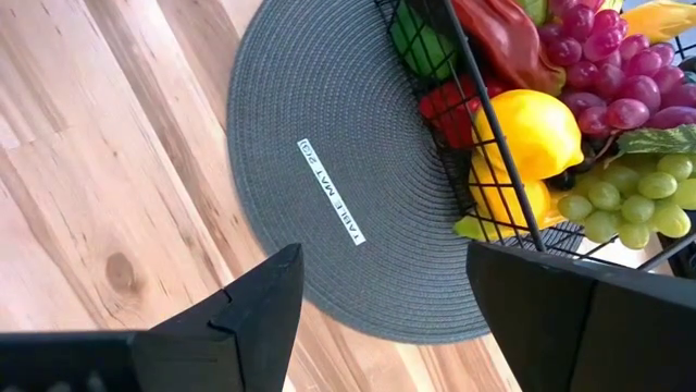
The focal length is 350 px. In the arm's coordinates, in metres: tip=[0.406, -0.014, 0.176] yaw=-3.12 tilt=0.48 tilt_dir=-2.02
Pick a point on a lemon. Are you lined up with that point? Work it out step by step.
Lemon: at (539, 129)
Where the gripper would land: (317, 233)
Offset right in the picture ≈ 0.118 m
Offset up in the picture ≈ 0.064 m
Picture right, in the arm's axes = (cos(yaw), sin(yaw)) = (cos(-3.12), sin(-3.12)) = (-1.000, -0.022)
Picture up, in the arm's axes = (-sin(yaw), cos(yaw)) = (0.022, -1.000)
Move = offset right × picture right + offset up × picture up = 0.118 × (-1.000, -0.022) + 0.064 × (0.022, -1.000) = (-0.117, -0.067) m
Target = tip + move = (0.406, -0.014) + (-0.117, -0.067) = (0.289, -0.081) m
Distance to move = √((-0.117)² + (-0.067)²) = 0.135 m
Lined up (within 0.02 m)? 0.135 ≥ 0.02, so no
